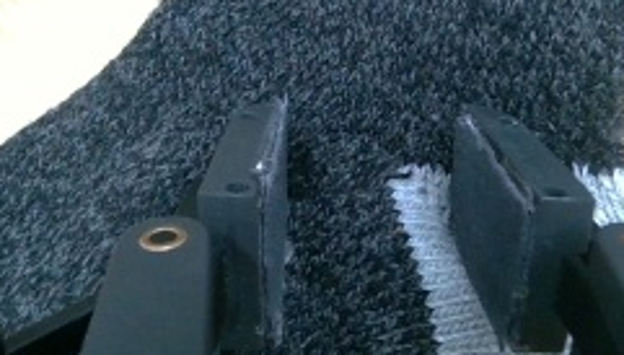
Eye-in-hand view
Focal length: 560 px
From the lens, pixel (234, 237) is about 73 mm away.
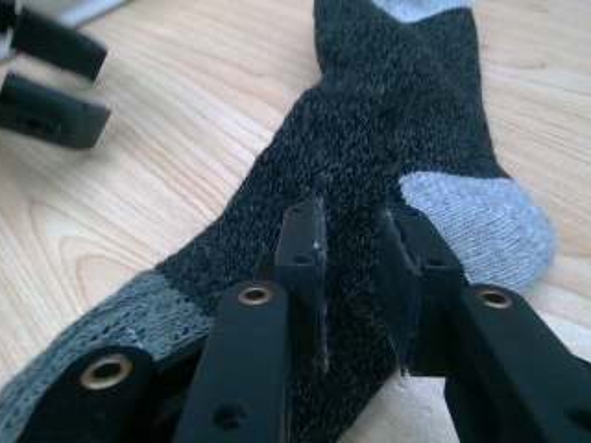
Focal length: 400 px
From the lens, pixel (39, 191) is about 190 mm away.
